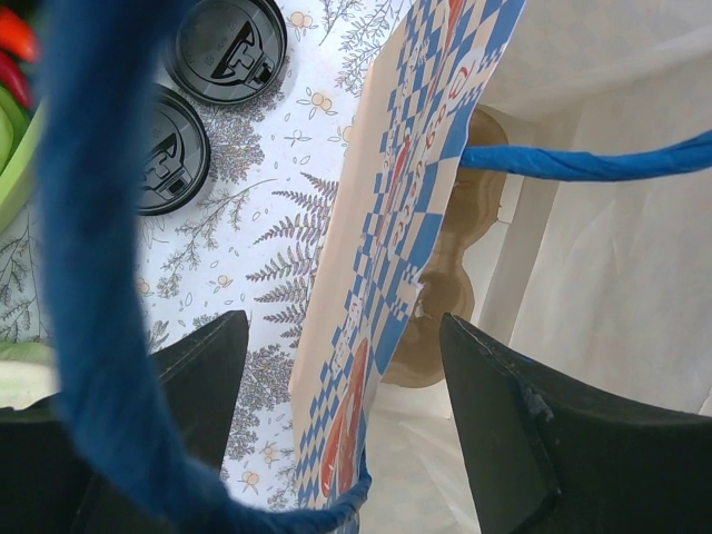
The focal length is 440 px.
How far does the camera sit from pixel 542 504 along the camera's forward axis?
0.239 feet

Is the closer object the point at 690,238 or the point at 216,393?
the point at 216,393

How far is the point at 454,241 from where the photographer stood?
1.084 feet

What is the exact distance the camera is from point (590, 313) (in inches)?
9.78

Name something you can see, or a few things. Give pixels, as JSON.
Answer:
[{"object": "blue handle", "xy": [95, 277]}, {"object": "paper bag", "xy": [378, 223]}]

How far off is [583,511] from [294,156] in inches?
12.62

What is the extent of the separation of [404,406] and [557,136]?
0.26 meters

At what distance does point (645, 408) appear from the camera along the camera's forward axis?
0.07 metres

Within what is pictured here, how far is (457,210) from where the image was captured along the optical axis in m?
0.34

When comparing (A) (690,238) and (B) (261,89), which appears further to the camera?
(B) (261,89)

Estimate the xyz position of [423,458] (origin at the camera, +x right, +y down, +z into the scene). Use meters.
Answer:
(0.047, 0.116, 0.269)

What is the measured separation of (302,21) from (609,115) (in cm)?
22.9

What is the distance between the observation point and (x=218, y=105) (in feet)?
1.08

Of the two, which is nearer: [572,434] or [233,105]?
[572,434]

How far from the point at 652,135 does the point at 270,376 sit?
12.41 inches

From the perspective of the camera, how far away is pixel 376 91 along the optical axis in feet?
0.98

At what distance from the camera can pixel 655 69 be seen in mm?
230

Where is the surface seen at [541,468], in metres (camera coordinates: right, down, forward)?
(0.033, 0.033, 0.073)
